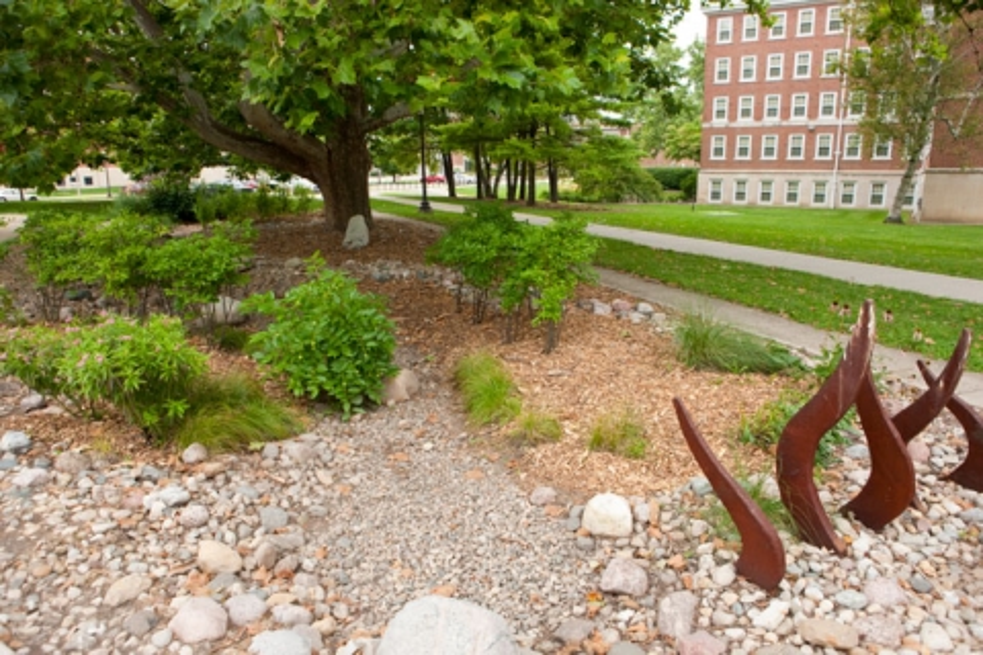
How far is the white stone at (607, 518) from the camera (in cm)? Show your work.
Opposite edges: (581, 517), (633, 517)
Actual span ≈ 25.9 cm
Apparent span = 633 − 581 = 52 px
Focal length ≈ 740 px
Depth = focal length × actual span ÷ apparent span = 740 × 25.9 ÷ 52 = 368.6 cm
